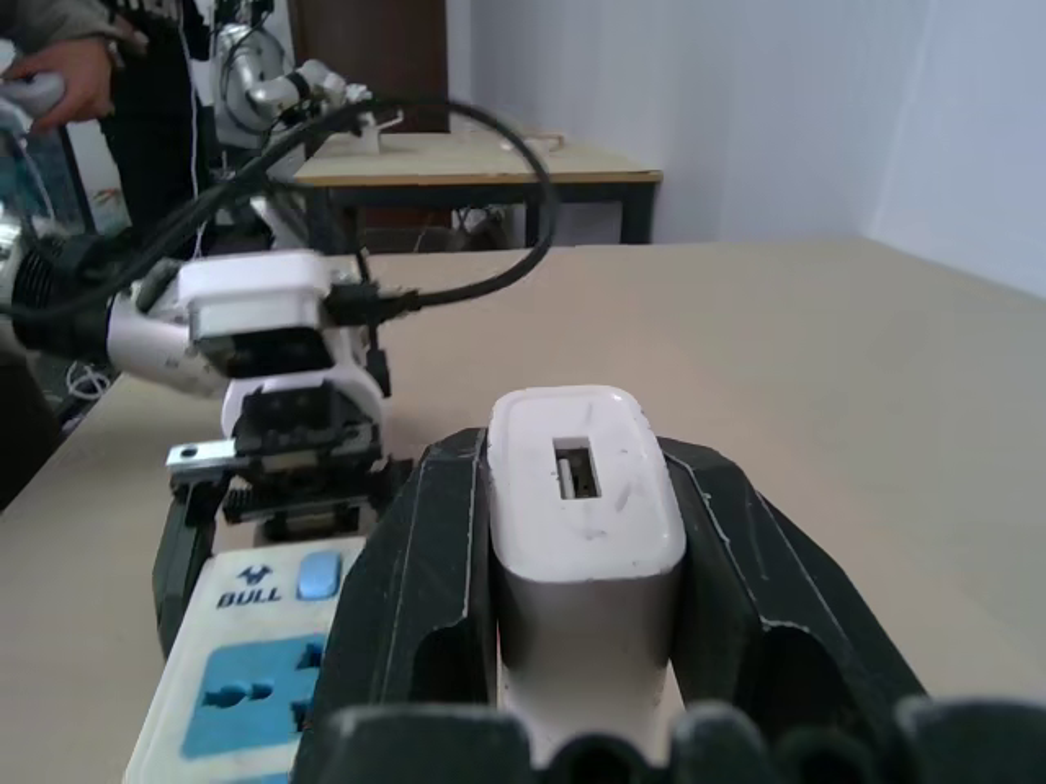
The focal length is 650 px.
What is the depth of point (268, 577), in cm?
20.2
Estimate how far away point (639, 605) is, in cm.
7.0
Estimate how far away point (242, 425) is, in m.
0.228
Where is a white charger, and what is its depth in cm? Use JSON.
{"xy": [585, 521], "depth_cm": 7.3}
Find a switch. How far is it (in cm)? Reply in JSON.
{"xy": [321, 567], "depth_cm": 20.5}
